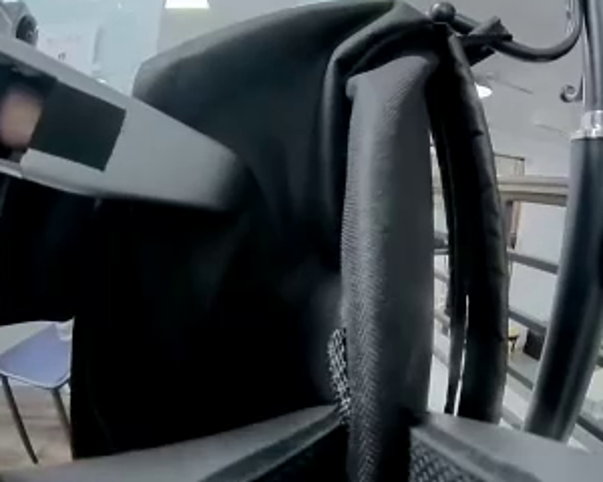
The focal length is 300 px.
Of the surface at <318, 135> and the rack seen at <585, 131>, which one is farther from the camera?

rack seen at <585, 131>

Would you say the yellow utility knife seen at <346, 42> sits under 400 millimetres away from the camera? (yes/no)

no yellow utility knife visible

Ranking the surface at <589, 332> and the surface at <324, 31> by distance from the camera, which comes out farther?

surface at <589, 332>

